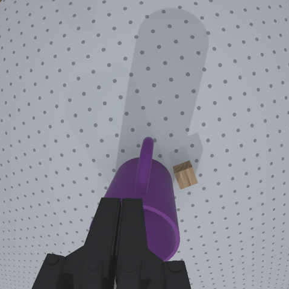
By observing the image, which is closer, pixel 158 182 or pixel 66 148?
pixel 158 182

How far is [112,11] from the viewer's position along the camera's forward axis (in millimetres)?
190

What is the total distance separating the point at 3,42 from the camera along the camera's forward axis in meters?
0.204

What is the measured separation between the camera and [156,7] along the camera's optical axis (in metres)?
0.186

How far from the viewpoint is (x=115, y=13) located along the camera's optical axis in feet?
0.626

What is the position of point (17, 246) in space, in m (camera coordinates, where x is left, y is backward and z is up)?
(0.254, -0.300, -0.204)

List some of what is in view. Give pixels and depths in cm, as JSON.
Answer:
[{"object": "block", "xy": [185, 174], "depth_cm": 21.2}, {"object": "mug", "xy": [151, 198], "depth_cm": 14.5}]

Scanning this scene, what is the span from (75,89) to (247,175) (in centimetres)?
24.1

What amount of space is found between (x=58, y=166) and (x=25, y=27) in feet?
0.648

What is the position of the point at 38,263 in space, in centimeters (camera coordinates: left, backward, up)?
(21.4, -30.7, -24.0)

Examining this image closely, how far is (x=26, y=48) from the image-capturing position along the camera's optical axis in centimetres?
20.6

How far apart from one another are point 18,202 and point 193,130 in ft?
0.950

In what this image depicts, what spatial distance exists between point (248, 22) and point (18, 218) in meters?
0.451

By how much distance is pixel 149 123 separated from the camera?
22.2 cm

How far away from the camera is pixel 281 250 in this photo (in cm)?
26.3

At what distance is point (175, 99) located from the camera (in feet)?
0.699
